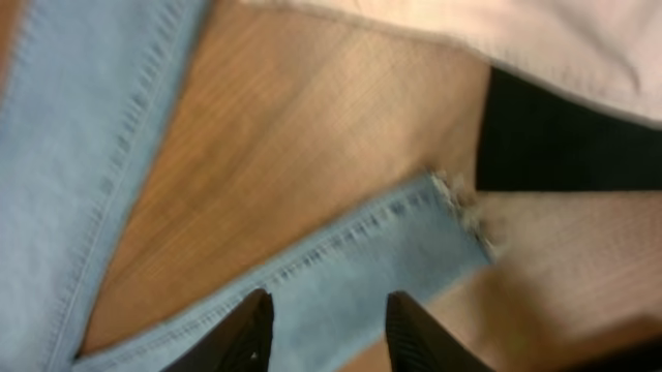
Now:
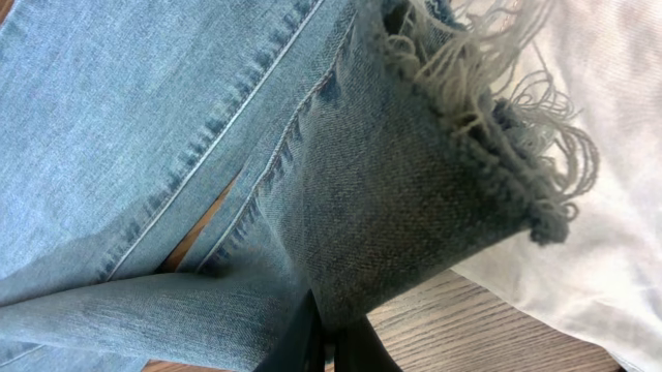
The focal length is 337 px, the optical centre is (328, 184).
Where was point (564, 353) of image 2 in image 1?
[441, 71]
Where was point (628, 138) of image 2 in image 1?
out of view
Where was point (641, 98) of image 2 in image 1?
out of view
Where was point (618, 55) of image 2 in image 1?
out of view
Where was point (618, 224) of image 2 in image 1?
out of view
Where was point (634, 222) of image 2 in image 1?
out of view
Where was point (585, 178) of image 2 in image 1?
out of view
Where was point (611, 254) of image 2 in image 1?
out of view
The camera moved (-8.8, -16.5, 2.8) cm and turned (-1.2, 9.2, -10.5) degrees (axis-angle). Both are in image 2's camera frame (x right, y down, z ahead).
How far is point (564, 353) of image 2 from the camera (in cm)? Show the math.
In image 1: (441, 71)
Lens distortion: small
Corrected for the turn = (441, 71) rotated by (1.2, -9.2, 10.5) degrees = (403, 85)
Shift in y = 85 - 353 = -268 px
Pixels from centre = 85 - 184 = -99 px
Depth = (focal length × move down - pixels from centre × move ahead) / shift = (337 × (-16.5) - (-99) × 2.8) / (-268) = (-5560.5 - (-277.2)) / (-268) = -5283.3 / (-268) = 19.7 cm
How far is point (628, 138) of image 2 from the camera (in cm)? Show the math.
In image 1: out of view, so can't triangulate
Estimated depth ≈ 14.5 cm
